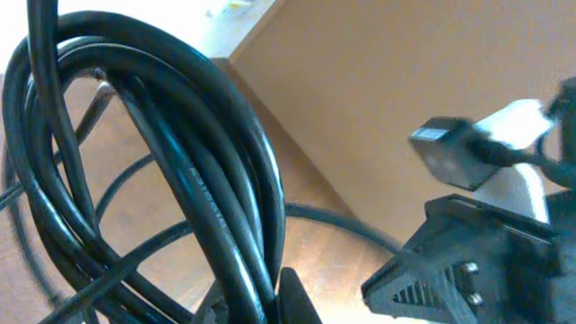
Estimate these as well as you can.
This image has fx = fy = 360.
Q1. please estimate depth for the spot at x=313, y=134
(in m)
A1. 0.958 m.

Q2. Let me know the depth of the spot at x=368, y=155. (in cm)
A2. 91.8 cm.

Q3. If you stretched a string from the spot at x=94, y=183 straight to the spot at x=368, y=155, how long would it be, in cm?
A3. 64.7 cm.

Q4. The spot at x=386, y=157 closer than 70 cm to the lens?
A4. No.

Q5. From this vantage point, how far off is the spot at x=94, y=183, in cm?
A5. 46.7 cm.

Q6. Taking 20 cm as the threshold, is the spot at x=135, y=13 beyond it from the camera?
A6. Yes.

